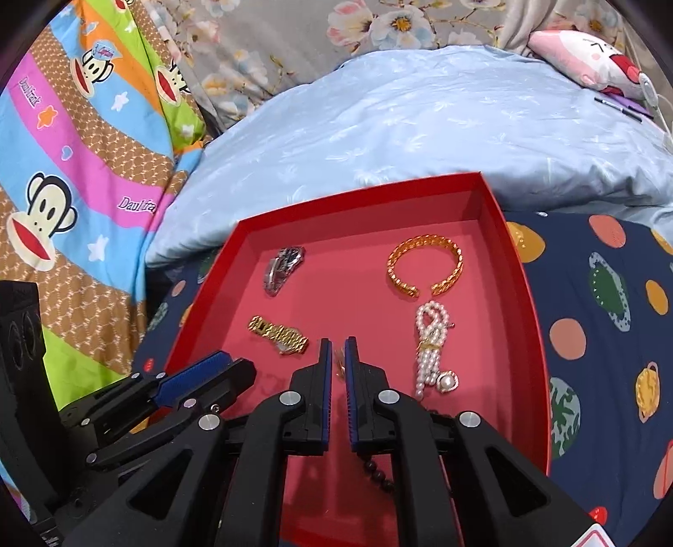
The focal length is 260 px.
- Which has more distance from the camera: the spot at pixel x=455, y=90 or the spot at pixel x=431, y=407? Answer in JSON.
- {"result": "spot at pixel x=455, y=90"}
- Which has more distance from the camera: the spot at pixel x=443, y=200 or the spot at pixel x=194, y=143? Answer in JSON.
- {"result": "spot at pixel x=194, y=143"}
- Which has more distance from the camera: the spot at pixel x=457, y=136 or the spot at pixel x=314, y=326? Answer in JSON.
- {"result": "spot at pixel x=457, y=136"}
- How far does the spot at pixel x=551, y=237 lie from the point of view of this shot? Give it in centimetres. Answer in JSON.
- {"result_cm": 16.3}
